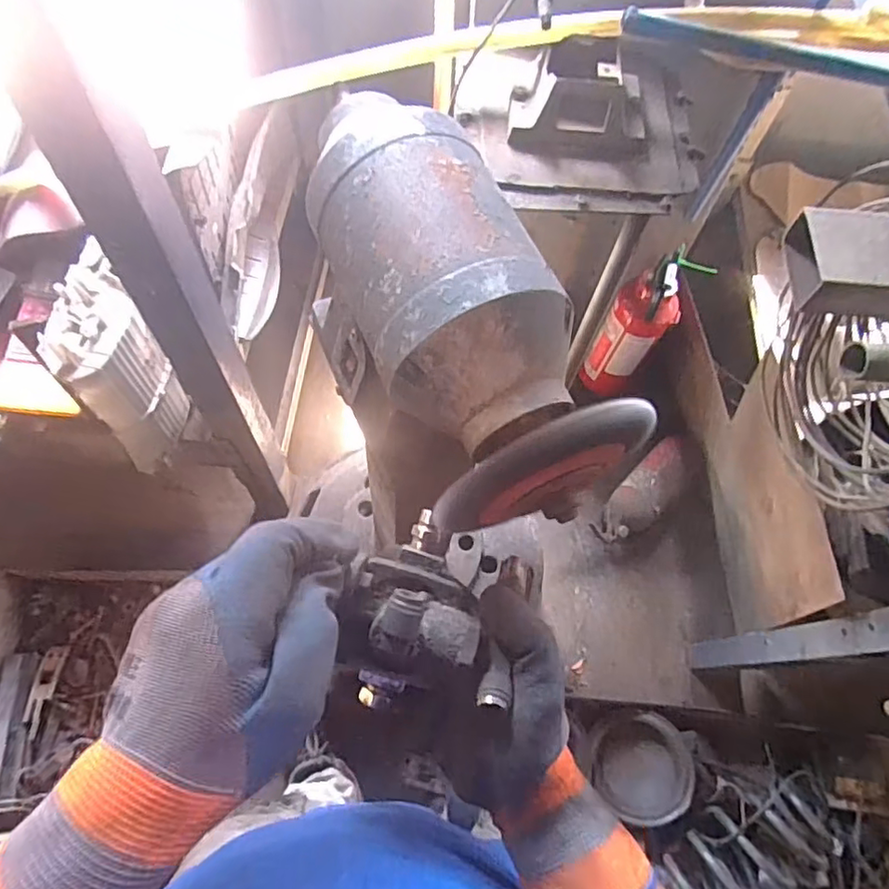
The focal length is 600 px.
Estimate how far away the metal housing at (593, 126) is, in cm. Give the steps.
Endpoints: (455, 117), (688, 117)
Physical span: about 31.2 cm
Span in the image = 688 - 455 = 233 px
Distance from the camera = focal length * physical span / span in the image = 600 * 31.2 / 233 = 80.3 cm
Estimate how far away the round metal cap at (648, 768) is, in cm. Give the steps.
Endpoints: (640, 709), (640, 829)
Physical span: about 22.9 cm
Span in the image = 829 - 709 = 120 px
Distance from the camera = focal length * physical span / span in the image = 600 * 22.9 / 120 = 114.5 cm
